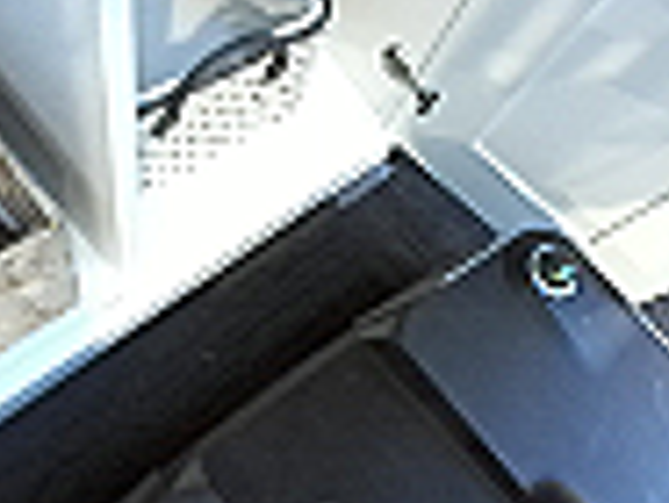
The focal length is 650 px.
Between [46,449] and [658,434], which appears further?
[46,449]

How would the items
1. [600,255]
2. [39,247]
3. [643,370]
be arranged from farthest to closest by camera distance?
1. [600,255]
2. [643,370]
3. [39,247]

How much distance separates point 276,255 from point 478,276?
0.32 m

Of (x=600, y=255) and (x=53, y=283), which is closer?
(x=53, y=283)

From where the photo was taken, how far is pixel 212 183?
78.8 centimetres

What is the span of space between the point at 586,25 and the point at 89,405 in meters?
0.64

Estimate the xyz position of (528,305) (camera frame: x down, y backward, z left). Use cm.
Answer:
(5.3, -61.2, -18.9)

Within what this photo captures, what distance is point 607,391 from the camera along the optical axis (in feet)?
1.92

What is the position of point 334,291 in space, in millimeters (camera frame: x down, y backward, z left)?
(53, -863, -2)

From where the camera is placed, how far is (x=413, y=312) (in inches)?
23.13

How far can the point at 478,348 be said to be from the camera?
58.3 cm

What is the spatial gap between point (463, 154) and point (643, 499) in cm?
43.4

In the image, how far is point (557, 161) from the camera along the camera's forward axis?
69.0cm

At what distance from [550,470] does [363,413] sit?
17.2 cm

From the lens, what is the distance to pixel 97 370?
74.8 centimetres

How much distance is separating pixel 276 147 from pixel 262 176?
45mm

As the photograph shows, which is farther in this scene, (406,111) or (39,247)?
(406,111)

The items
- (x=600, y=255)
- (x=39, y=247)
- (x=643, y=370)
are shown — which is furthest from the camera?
(x=600, y=255)

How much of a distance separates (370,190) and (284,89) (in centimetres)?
25.0

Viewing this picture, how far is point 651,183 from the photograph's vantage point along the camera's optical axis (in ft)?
2.04

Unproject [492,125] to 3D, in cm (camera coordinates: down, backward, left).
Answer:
(-14.3, -72.0, -17.9)

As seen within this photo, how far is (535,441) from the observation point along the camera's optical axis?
55.1 cm

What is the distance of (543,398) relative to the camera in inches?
22.51
